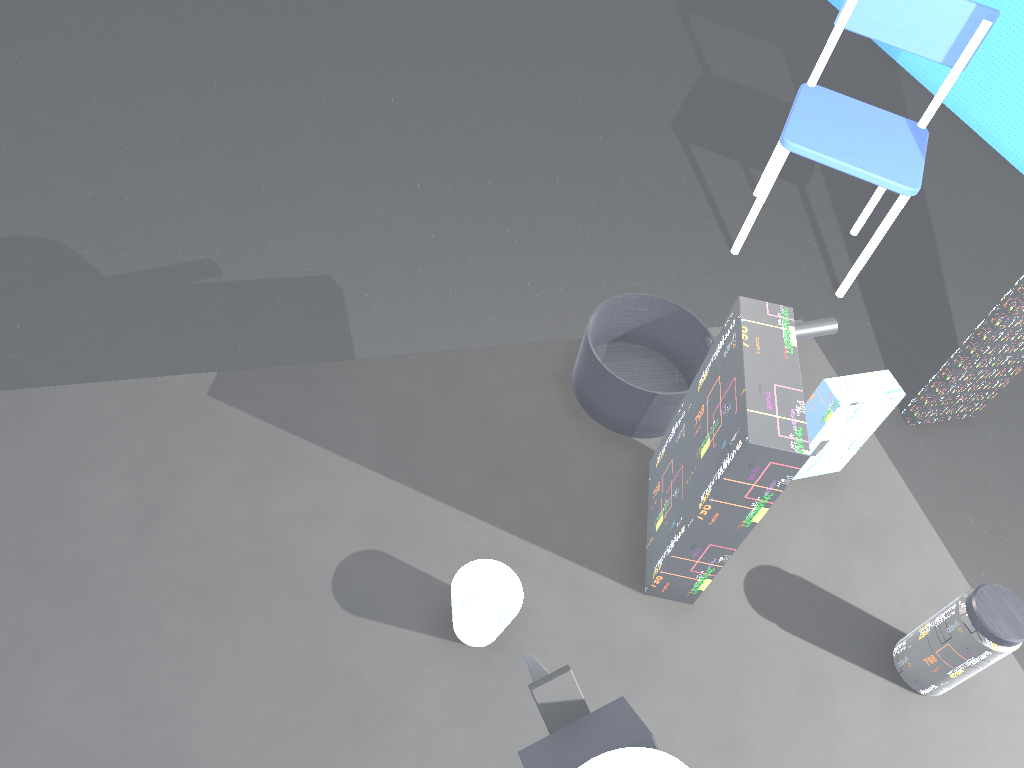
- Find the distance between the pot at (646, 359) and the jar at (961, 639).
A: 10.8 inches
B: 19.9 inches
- B
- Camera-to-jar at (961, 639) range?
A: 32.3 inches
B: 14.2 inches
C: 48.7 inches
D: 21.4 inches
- A
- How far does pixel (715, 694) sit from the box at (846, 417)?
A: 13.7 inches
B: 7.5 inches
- A
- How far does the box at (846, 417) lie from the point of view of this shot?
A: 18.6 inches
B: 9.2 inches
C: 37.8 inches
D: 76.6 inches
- C
